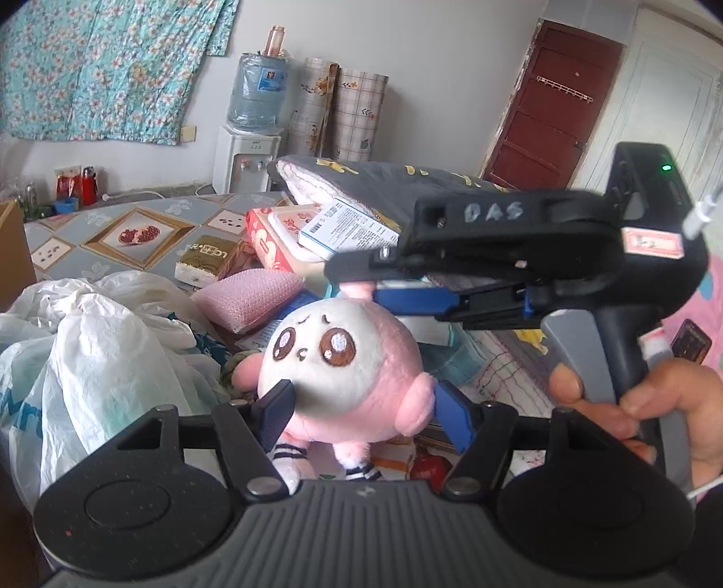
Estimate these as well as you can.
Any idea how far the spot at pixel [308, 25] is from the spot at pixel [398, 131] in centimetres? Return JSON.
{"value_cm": 97.9}

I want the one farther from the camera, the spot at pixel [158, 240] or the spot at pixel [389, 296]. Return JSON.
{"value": "spot at pixel [158, 240]"}

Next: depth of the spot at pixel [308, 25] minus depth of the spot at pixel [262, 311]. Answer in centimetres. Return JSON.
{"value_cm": 100.8}

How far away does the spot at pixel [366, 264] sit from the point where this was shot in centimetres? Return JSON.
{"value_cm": 16.1}

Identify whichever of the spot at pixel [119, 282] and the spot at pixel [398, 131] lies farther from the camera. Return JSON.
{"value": "spot at pixel [398, 131]"}

